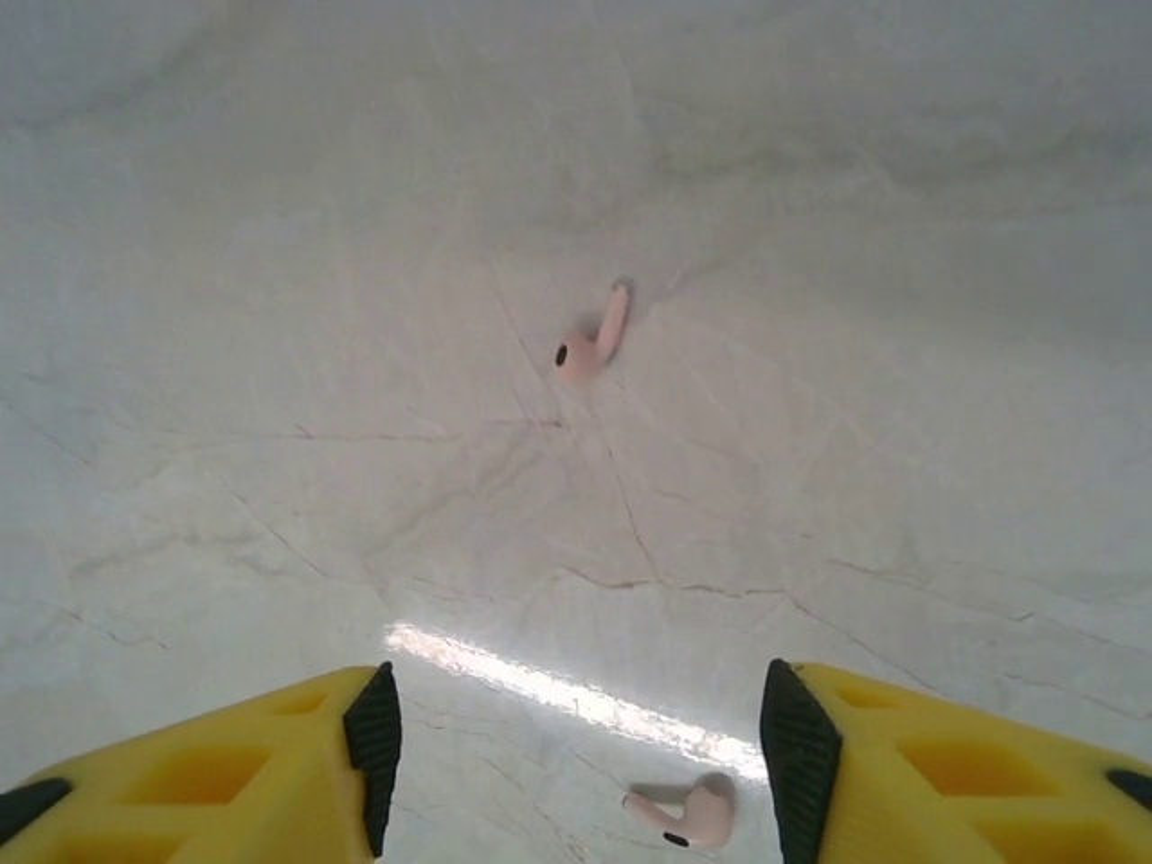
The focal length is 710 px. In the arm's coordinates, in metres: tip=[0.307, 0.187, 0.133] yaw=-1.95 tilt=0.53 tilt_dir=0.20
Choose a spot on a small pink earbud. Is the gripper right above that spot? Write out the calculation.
Small pink earbud: pixel (582, 359)
Where the gripper would land: (705, 545)
Gap right in the image ≈ -0.034 m
Gap up in the image ≈ 0.055 m
Image right, in the arm's axes = (cos(yaw), sin(yaw)) = (cos(-1.95), sin(-1.95)) = (-0.370, -0.929)
Image up, in the arm's axes = (-sin(yaw), cos(yaw)) = (0.929, -0.370)
Move = gap right × image right + gap up × image up = -0.034 × (-0.370, -0.929) + 0.055 × (0.929, -0.370) = (0.064, 0.011) m
New position = tip + move = (0.307, 0.187) + (0.064, 0.011) = (0.371, 0.198) m
Distance to move = √(0.064² + 0.011²) = 0.065 m
Lined up (within 0.02 m)? 0.065 ≥ 0.02, so no
